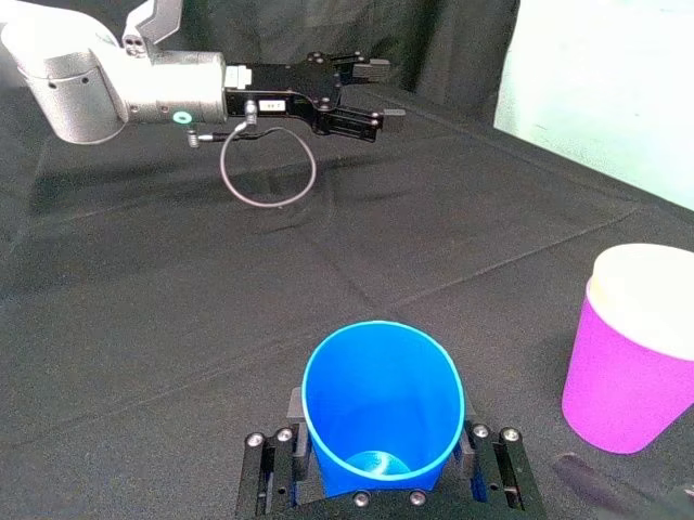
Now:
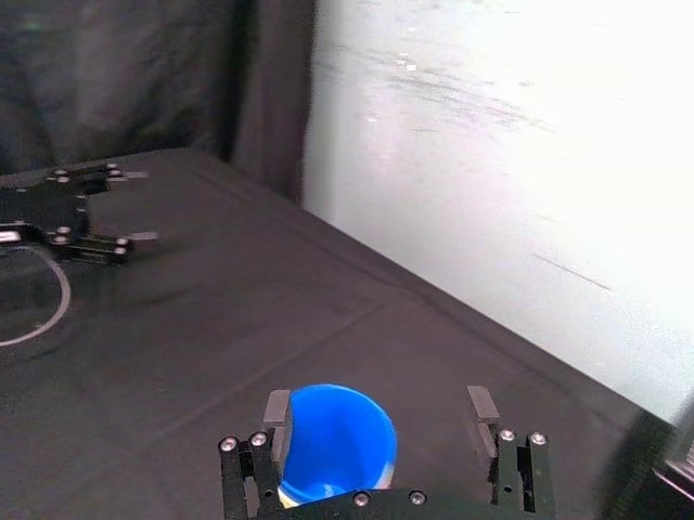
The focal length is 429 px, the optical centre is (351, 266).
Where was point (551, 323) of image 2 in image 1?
out of view
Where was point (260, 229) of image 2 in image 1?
[467, 147]
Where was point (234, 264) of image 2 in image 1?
[447, 174]
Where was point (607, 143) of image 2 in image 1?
out of view
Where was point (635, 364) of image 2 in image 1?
out of view
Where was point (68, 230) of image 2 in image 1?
[329, 100]
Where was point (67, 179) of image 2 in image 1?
[322, 60]
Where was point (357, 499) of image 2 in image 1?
on the gripper
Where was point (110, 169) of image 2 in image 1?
[357, 56]
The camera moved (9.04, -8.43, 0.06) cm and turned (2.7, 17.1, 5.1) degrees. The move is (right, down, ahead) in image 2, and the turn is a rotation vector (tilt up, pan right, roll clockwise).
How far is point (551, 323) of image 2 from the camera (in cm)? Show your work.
Match in image 1: out of view, so can't triangulate
Depth by eye ≈ 68.7 cm
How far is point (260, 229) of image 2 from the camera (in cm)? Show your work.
Match in image 1: (467, 147)
Lens distortion: small
Corrected for the turn = (467, 147) rotated by (-2.7, -17.1, -5.1) degrees = (326, 168)
Disparity in x = 326 − 260 = 66 px
Pixels from centre = 326 − 351 = -25 px
Depth = (focal length × move right − pixels from centre × move ahead) / disparity = (429 × 9.04 − (-25) × 0.06) / 66 = (3878.16 − (-1.5)) / 66 = 3879.66 / 66 = 58.8 cm
